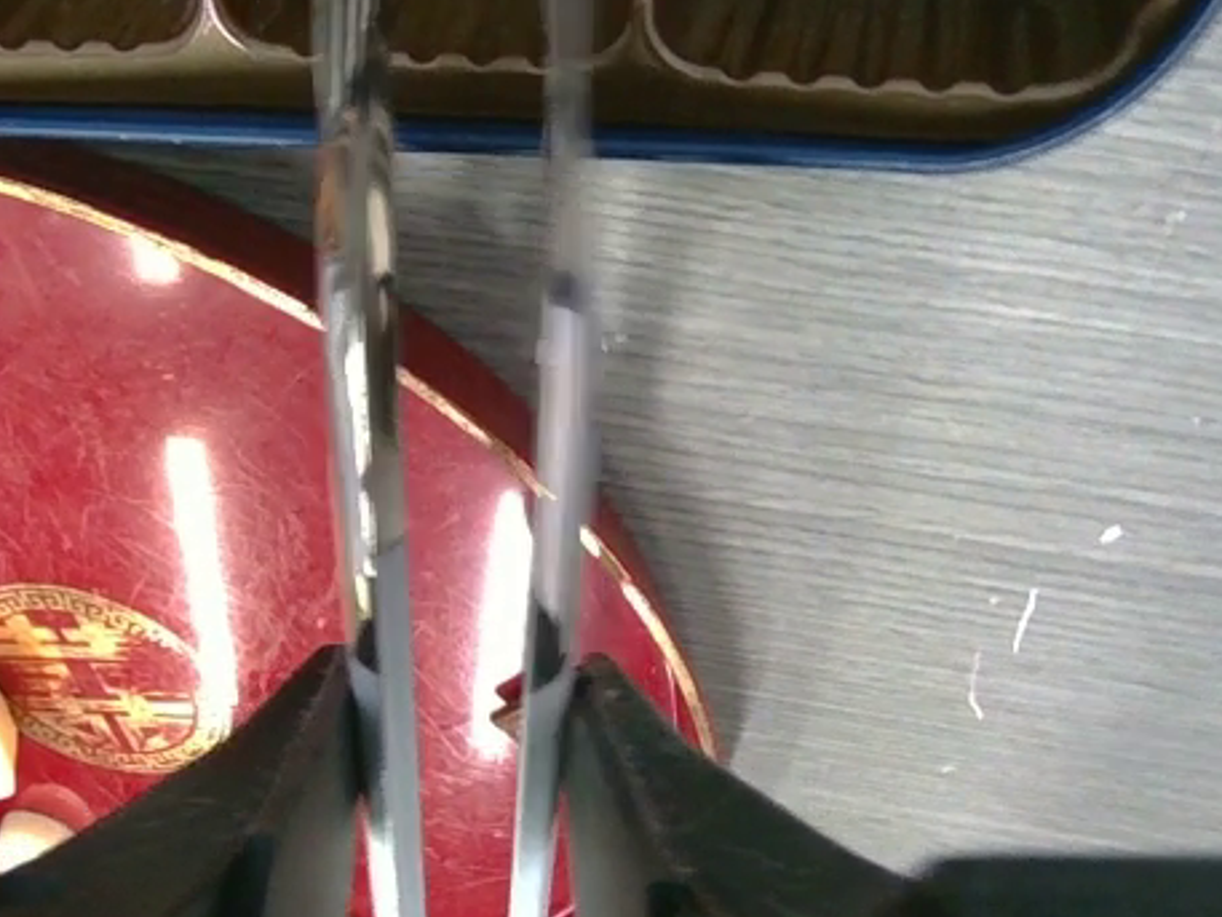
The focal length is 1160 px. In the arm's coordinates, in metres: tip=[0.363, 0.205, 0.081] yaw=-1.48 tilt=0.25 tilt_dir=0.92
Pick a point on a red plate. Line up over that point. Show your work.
Red plate: pixel (81, 474)
Going straight down, the gripper lands at: (514, 459)
Gap right in the image ≈ -0.090 m
Gap up in the image ≈ -0.033 m
Image right, in the arm's axes = (cos(yaw), sin(yaw)) = (cos(-1.48), sin(-1.48)) = (0.091, -0.996)
Image up, in the arm's axes = (-sin(yaw), cos(yaw)) = (0.996, 0.091)
Move = gap right · image right + gap up · image up = -0.090 · (0.091, -0.996) + (-0.033) · (0.996, 0.091) = (-0.041, 0.087) m
New position = tip + move = (0.363, 0.205) + (-0.041, 0.087) = (0.322, 0.292) m
Length of the move = √((-0.041)² + 0.087²) = 0.096 m
Lined up before moving (within 0.02 m)? 0.096 ≥ 0.02, so no
